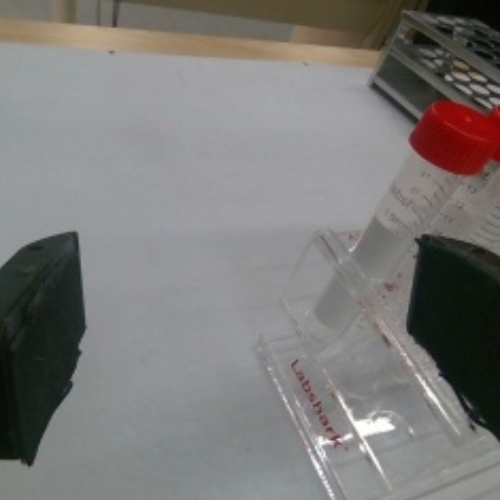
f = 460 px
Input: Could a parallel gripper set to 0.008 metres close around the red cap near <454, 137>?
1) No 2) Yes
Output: 1)
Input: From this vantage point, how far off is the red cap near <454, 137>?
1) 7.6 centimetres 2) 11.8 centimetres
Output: 2)
